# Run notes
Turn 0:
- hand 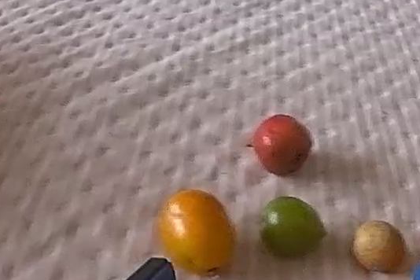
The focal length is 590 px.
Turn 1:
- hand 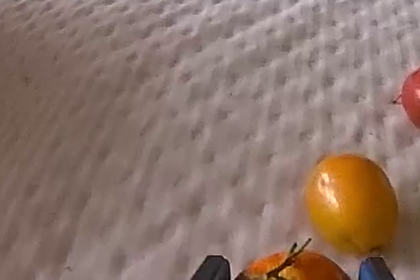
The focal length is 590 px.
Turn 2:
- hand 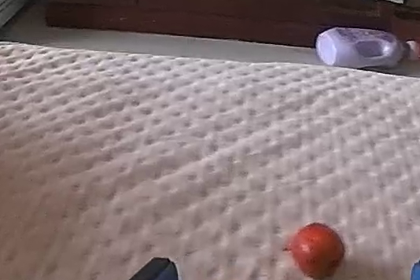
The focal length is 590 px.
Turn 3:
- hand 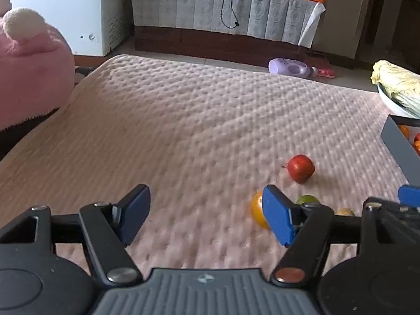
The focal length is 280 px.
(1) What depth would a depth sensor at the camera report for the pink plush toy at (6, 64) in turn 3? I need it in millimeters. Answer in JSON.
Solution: {"result_mm": 281}
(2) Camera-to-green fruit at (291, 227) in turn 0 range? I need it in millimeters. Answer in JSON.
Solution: {"result_mm": 263}
